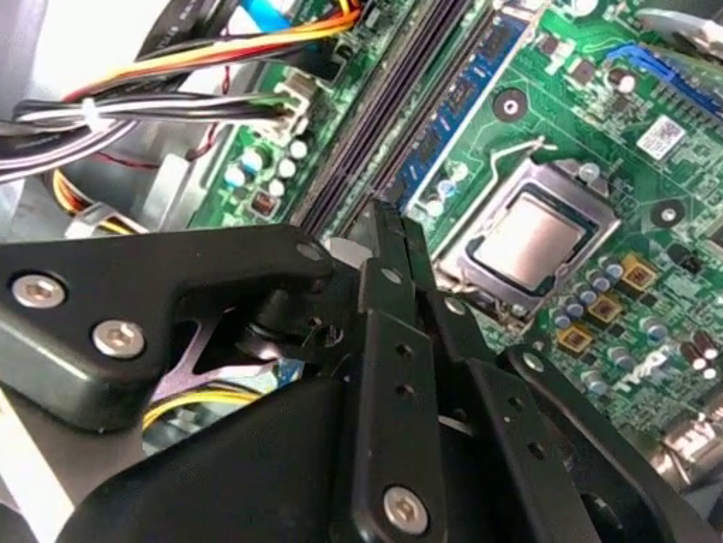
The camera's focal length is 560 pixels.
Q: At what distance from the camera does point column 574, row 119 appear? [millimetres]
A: 201 millimetres.
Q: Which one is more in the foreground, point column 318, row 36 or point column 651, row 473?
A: Point column 651, row 473.
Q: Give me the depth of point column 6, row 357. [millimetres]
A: 69 millimetres.
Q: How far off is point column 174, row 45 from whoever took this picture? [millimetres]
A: 148 millimetres.
